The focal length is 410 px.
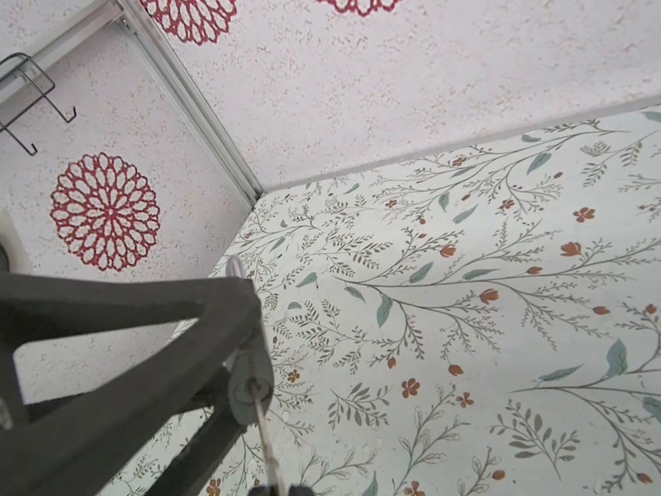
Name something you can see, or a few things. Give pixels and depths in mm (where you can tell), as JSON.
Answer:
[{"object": "round keyhole", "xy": [249, 392], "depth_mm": 112}, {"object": "thin silver key", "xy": [265, 435]}]

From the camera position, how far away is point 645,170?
1.312 feet

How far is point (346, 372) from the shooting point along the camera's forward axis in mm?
394

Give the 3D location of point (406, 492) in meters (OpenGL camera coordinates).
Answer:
(0.053, -0.166, -0.293)

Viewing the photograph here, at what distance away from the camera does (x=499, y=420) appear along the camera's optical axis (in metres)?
0.30

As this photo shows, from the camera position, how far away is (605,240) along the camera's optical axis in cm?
36.8

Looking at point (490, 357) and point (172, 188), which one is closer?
point (490, 357)

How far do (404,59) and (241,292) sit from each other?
521 mm

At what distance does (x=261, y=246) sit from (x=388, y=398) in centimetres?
35.0

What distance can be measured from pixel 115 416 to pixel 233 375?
0.04m

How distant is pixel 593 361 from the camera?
0.997ft

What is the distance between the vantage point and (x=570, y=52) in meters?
0.50

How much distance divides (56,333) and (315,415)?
313 millimetres

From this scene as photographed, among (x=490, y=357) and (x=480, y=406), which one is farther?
(x=490, y=357)

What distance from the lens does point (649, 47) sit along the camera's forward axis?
47.1cm

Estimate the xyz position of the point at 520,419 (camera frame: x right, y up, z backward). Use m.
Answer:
(0.131, -0.114, -0.296)

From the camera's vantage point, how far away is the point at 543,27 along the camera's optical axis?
49.1 cm

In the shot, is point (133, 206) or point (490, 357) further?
point (133, 206)
